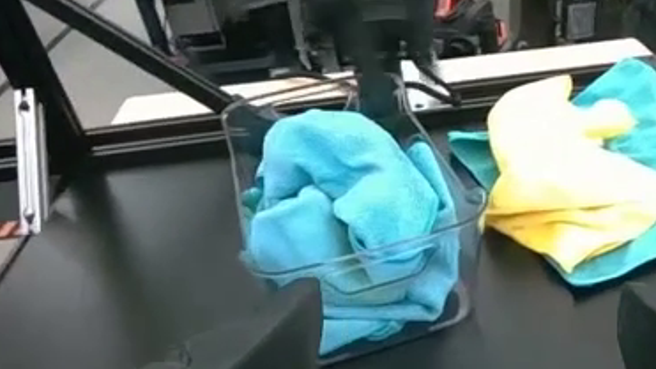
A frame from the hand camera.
Operator: Which sits in front relative to the camera, the surface at (428, 214) or the surface at (221, 2)?
Robot: the surface at (221, 2)
Operator: What depth does the camera see the surface at (457, 313) at? Roughly is fine.
Robot: approx. 17 inches
Operator: How far is the surface at (198, 110) beyond the surface at (358, 355) as seen from the camera? Roughly is fine.
Robot: approx. 14 inches
Operator: If I'm looking through this camera, how far away is the surface at (361, 177)? Roughly is fine.
Robot: approx. 17 inches
Operator: Give me the direct distance from the surface at (221, 2) to the surface at (358, 355). Roughly is fine.
Robot: approx. 10 inches
